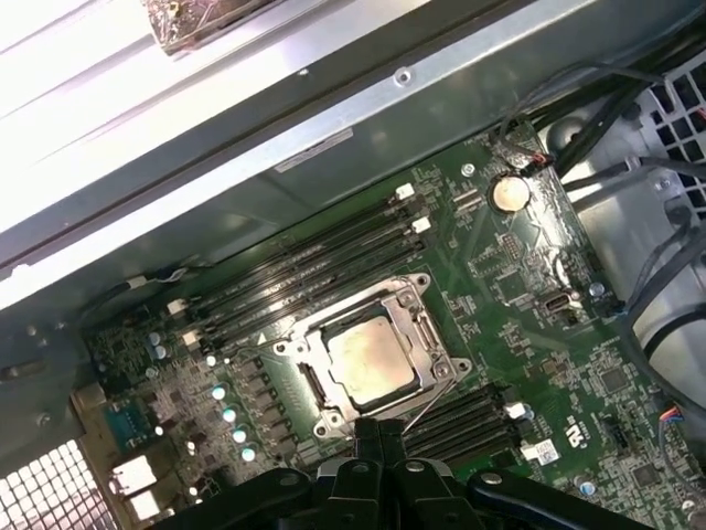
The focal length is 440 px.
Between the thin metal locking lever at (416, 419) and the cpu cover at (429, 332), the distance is 5.2 cm.
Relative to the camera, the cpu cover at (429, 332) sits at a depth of 25.3 cm.
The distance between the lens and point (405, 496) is 10.0 cm.
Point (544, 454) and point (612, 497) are 4.6 cm apart.
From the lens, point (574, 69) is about 20.8 cm away.
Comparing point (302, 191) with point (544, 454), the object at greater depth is point (544, 454).
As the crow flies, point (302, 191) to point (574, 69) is 14.3 cm.
